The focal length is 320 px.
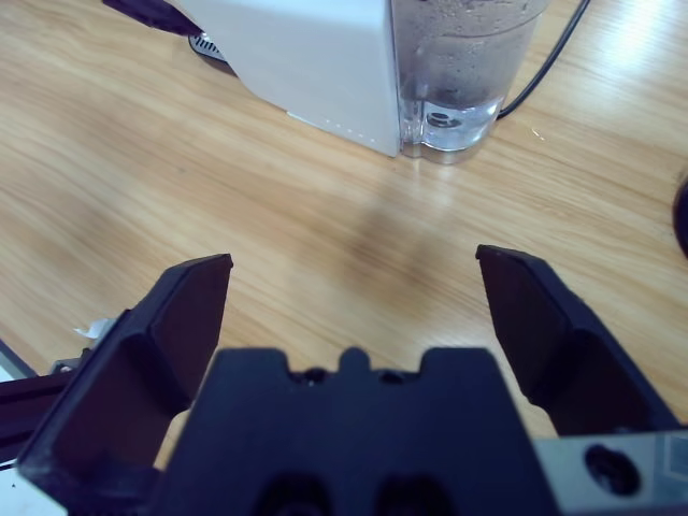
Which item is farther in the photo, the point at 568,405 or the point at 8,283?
the point at 8,283

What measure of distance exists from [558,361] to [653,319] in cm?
24.9

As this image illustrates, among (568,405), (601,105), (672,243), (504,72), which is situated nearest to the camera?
(568,405)

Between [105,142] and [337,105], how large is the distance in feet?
0.969

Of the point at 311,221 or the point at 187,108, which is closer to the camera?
the point at 311,221

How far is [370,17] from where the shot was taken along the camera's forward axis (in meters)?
0.160

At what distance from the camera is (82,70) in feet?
1.285

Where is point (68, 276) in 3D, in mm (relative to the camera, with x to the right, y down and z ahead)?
(-320, 4, 354)

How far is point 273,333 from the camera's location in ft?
0.987

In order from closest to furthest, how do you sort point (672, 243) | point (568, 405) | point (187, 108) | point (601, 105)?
point (568, 405), point (672, 243), point (601, 105), point (187, 108)

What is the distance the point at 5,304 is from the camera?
1.209 ft

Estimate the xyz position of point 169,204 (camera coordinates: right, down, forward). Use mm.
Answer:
(-197, -73, 341)

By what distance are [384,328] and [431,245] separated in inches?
3.35

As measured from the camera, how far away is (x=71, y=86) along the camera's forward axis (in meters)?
0.392

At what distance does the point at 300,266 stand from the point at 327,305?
1.84 inches

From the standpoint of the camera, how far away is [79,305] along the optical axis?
1.137 ft

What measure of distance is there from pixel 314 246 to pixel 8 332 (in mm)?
387

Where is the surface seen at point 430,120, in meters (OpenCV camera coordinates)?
(0.057, -0.111, 0.234)

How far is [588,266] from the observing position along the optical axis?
0.261m

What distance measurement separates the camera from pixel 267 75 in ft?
0.899

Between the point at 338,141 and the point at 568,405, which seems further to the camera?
the point at 338,141

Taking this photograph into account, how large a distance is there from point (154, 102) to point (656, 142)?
50.2 cm

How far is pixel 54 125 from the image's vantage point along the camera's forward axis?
0.389m
